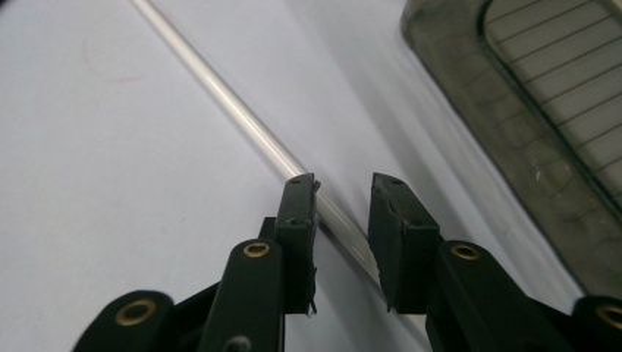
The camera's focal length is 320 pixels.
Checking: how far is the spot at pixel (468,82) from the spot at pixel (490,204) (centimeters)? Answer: The distance is about 4.3 cm.
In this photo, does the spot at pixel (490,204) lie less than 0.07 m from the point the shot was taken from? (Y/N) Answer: N
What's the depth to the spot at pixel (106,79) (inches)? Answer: Its depth is about 5.1 in.
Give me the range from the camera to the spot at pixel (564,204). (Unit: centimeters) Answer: It's 9.6 cm away.
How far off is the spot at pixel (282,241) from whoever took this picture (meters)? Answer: 0.068 m or so.
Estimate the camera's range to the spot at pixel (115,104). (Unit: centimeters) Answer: It's roughly 12.6 cm from the lens.
